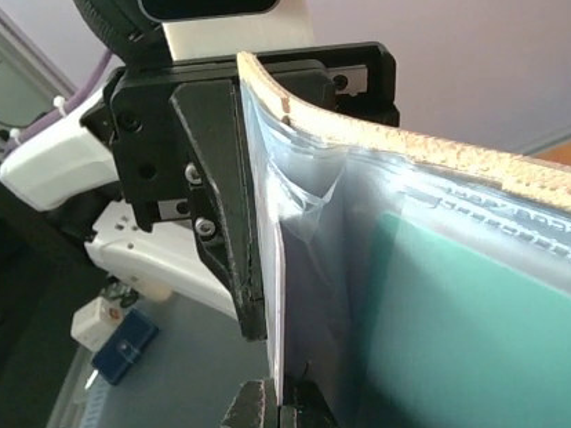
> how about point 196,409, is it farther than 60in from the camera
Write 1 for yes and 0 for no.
0
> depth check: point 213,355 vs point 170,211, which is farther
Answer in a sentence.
I think point 213,355.
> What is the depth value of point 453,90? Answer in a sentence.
The camera is 26.5in from point 453,90.
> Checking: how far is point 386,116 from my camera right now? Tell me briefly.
About 7.7in from the camera.
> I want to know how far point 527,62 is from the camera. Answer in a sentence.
I'd estimate 25.2in.
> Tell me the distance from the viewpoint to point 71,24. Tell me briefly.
Close to 25.3in.
